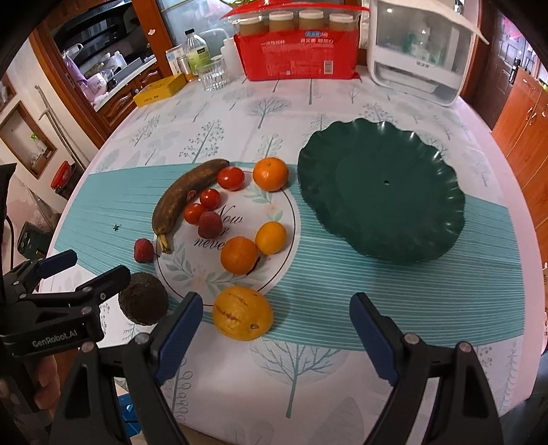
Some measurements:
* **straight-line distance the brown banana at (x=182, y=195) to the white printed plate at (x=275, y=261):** 15.4cm.
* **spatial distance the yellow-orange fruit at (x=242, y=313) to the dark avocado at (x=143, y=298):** 10.7cm.
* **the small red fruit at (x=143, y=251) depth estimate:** 23.7cm.
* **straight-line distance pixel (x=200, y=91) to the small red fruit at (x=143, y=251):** 50.0cm.
